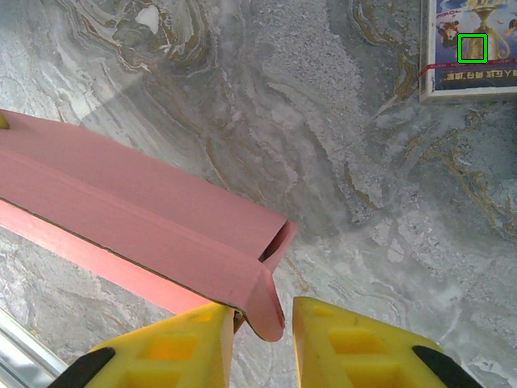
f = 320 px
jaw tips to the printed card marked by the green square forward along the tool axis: 13.9cm
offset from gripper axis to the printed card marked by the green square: right by 12.9cm / up by 7.1cm
